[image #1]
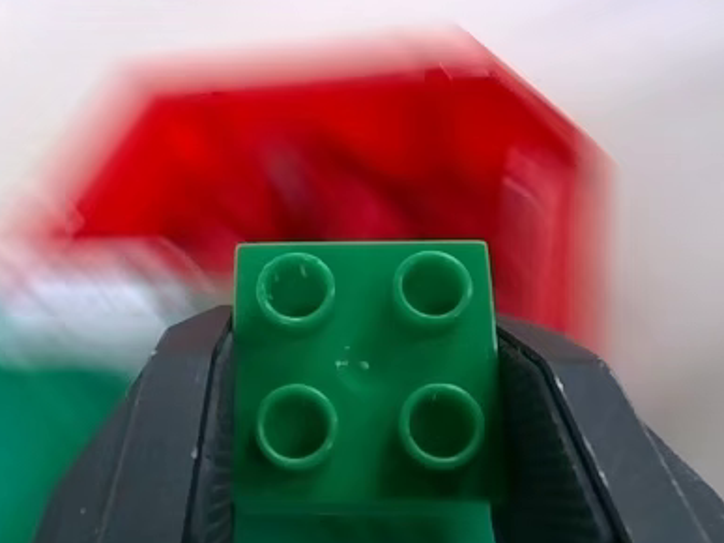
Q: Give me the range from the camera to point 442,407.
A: 3.3 inches
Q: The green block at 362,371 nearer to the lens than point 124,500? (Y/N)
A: N
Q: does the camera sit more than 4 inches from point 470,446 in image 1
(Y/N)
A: N
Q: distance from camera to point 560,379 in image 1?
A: 2.9 inches
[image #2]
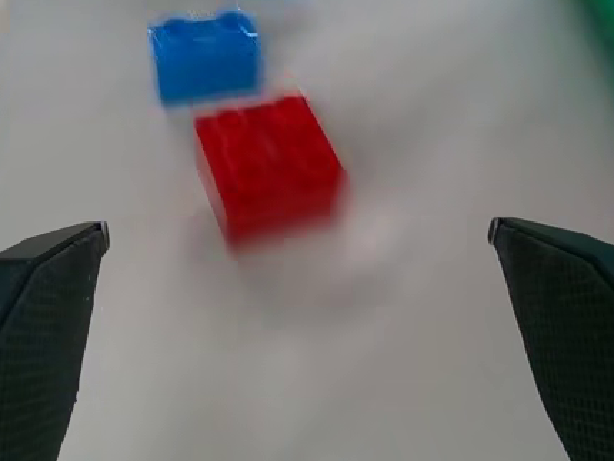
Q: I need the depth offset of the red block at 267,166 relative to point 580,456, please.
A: 2.5 inches
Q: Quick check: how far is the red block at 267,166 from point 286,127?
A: 0.6 inches
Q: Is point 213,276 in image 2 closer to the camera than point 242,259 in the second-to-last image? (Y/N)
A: N
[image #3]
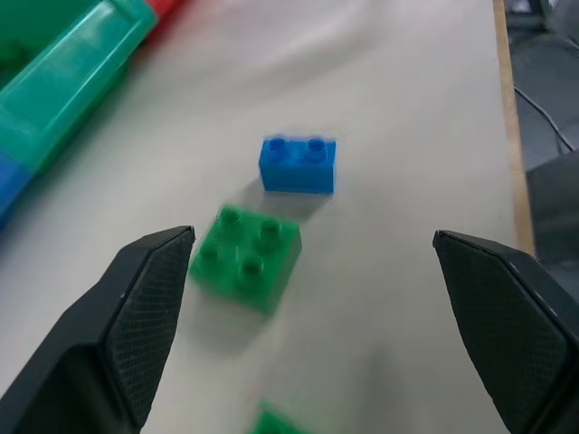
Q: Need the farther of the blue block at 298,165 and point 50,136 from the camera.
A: Point 50,136
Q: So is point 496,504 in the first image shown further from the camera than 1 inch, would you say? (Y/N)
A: Y
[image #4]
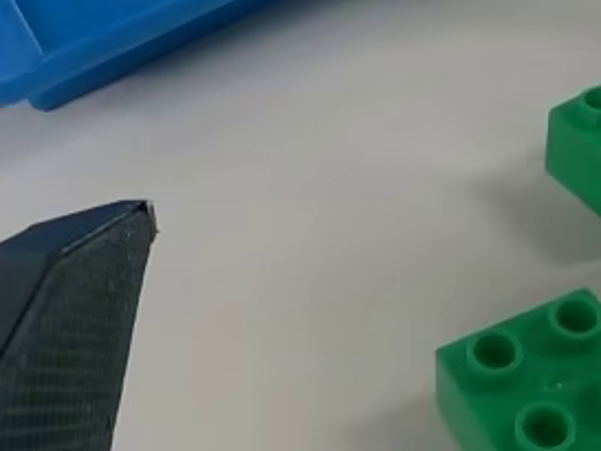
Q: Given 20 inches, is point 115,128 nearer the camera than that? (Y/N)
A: Y
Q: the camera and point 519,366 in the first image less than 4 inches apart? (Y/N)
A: Y
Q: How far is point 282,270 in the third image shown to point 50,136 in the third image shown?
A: 5.6 inches
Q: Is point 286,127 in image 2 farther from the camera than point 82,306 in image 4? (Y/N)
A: Y
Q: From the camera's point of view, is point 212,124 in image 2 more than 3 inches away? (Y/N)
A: Y
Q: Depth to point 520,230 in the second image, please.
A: 3.8 inches
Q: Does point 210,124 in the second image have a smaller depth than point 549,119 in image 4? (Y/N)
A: Y
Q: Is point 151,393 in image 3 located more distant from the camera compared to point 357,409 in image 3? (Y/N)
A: N
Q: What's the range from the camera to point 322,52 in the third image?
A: 8.4 inches
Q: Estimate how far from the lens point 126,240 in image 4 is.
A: 3.8 inches
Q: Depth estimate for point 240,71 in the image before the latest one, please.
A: 8.5 inches
